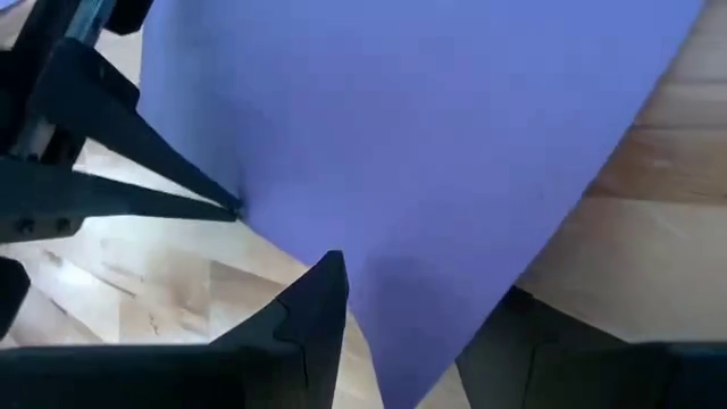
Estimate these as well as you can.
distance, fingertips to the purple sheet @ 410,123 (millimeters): 43
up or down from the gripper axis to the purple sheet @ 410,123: up
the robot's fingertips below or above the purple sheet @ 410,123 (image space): below
